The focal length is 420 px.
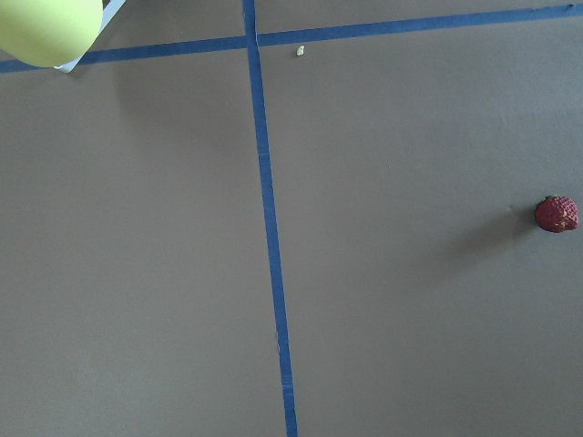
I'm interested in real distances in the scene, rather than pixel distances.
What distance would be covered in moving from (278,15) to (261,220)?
0.169 m

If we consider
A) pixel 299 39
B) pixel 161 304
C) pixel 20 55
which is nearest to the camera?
pixel 20 55

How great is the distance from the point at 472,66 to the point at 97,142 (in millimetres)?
320

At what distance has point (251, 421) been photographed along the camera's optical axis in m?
0.382

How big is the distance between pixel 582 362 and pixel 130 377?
0.404 m

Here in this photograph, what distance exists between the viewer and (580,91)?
353 mm

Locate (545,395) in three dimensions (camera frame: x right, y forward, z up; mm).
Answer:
(228, 380, -157)

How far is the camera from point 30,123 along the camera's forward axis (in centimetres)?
35.4

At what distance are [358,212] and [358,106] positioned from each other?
8.9cm

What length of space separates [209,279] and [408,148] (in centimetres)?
20.3

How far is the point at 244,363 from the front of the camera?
14.82 inches

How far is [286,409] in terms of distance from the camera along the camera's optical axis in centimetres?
38.1

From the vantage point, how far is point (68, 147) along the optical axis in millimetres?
357

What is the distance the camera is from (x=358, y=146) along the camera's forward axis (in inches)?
14.06

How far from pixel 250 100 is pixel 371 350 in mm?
240

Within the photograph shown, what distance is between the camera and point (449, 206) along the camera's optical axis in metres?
0.362

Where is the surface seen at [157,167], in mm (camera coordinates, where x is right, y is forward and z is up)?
(-114, 359, 46)

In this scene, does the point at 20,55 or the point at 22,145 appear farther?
the point at 22,145

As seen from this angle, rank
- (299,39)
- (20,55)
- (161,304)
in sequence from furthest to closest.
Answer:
1. (161,304)
2. (299,39)
3. (20,55)

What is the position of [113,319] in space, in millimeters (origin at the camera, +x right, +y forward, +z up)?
(-157, 372, -86)

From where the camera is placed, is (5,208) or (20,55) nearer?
(20,55)

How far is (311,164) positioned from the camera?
359 millimetres

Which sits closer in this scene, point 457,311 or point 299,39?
point 299,39
